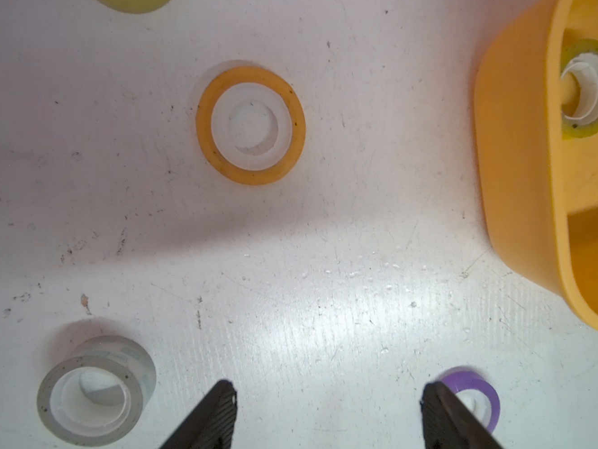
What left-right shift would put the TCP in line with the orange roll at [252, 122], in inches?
1.5 in left or so.
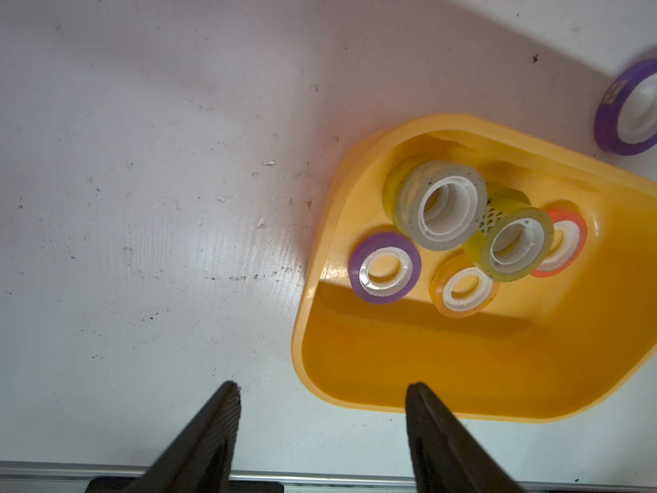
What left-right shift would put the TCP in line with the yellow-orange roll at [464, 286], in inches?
4.6 in right or so.
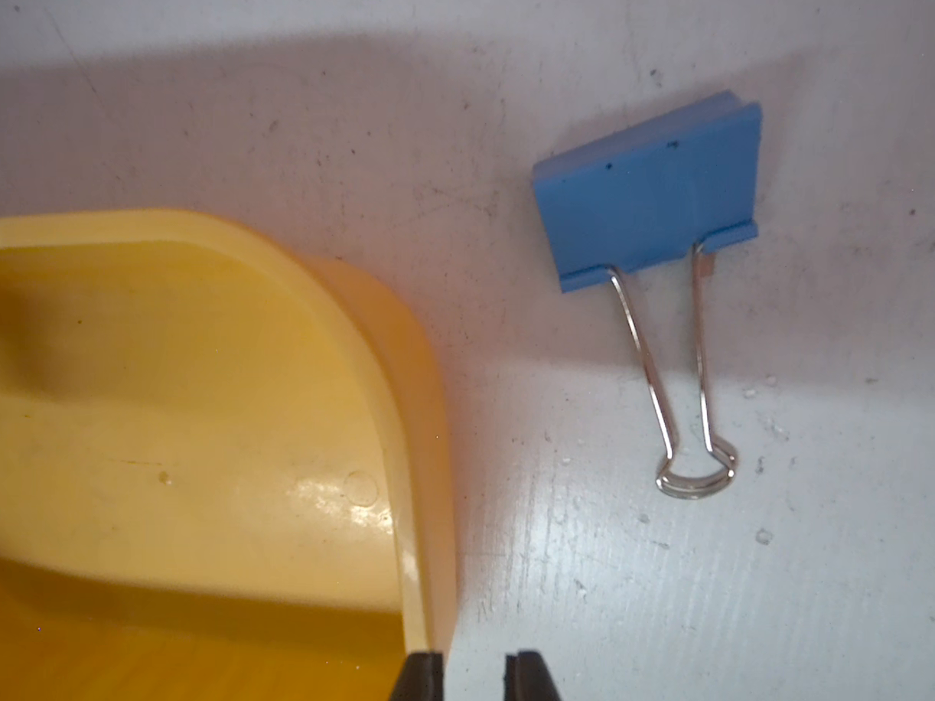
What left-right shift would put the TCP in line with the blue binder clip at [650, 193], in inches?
1.5 in right or so.
